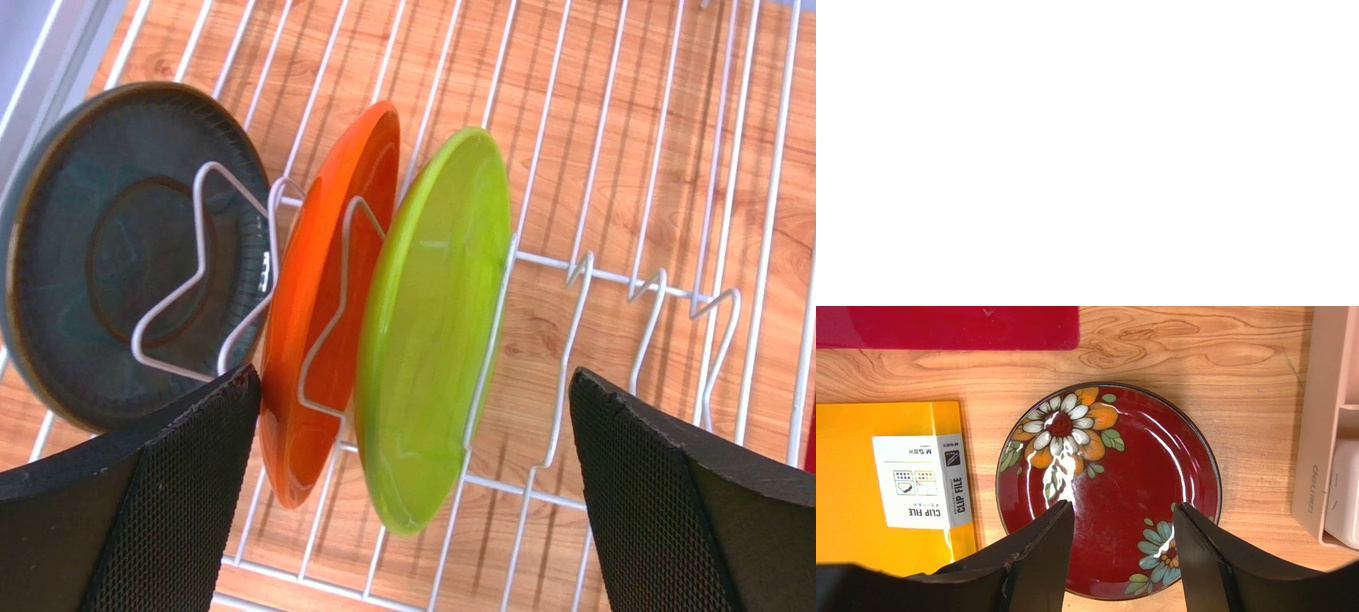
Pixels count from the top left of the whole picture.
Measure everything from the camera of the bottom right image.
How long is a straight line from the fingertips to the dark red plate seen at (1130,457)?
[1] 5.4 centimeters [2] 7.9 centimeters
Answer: 2
